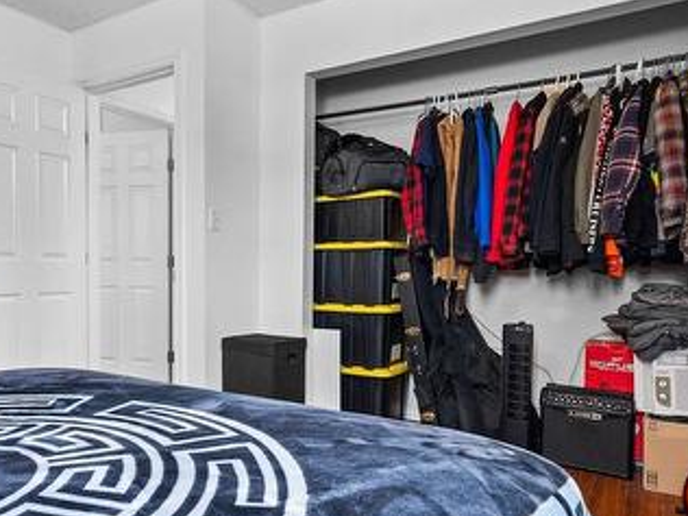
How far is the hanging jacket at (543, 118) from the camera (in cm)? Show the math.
Opposite edges: (563, 84), (532, 150)
Real span ≈ 35.0 cm
Span in pixels = √((563 − 532)² + (150 − 84)²) = 73 px
Focal length ≈ 580 px
Depth = focal length × real span / span in pixels = 580 × 35.0 / 73 = 278.1 cm
